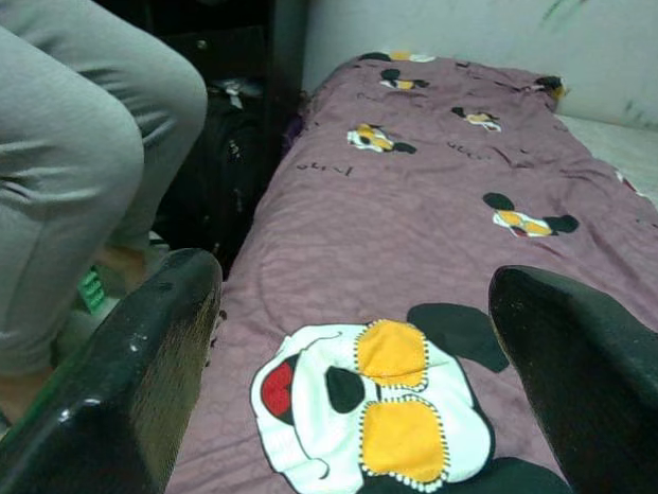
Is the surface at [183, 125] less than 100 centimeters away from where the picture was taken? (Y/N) Y
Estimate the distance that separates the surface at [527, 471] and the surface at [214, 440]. Approximately 22.5 centimeters
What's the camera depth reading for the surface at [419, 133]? Approximately 90.2 centimeters
